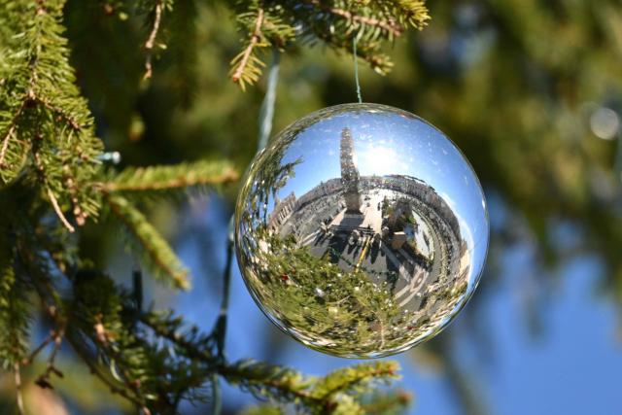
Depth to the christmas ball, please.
0.450m
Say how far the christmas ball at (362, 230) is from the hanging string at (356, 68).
0.078m
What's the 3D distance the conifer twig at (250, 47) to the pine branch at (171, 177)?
0.094m
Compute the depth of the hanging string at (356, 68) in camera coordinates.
0.496m
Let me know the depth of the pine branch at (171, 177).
0.568m
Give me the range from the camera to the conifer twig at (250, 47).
0.498m
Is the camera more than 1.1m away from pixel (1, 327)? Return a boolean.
false
